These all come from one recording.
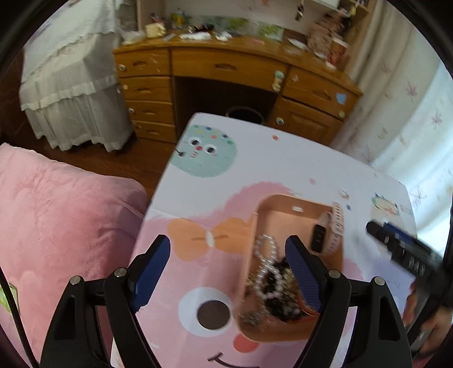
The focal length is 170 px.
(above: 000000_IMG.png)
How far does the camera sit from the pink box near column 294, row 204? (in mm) approx. 220 mm
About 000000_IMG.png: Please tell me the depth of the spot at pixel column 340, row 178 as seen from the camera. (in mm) approx. 299 mm
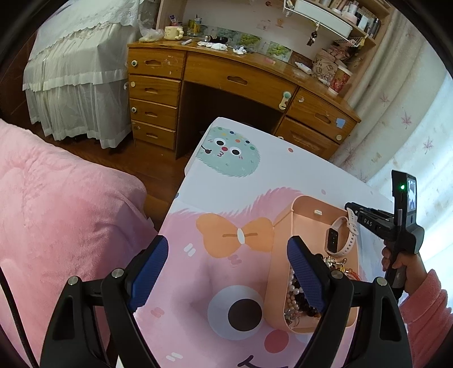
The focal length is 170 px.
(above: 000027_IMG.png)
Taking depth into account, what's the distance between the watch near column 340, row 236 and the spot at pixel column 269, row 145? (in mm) approx. 226 mm
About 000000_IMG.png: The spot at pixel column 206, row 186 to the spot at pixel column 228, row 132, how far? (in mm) approx. 128 mm
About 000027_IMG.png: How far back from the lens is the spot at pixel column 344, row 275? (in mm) approx. 65 mm
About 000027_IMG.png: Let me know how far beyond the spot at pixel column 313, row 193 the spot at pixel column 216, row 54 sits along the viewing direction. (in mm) approx. 246 mm
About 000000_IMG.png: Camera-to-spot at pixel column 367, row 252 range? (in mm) approx. 225 mm
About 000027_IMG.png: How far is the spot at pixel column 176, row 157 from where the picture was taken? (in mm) approx. 1089 mm
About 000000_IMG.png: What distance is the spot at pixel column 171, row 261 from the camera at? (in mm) approx. 202 mm
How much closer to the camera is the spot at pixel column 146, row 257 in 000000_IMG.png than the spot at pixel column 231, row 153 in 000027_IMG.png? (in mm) 214 mm
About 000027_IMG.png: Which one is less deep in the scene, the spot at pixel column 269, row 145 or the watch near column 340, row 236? the watch near column 340, row 236
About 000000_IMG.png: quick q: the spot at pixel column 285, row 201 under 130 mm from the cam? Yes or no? no
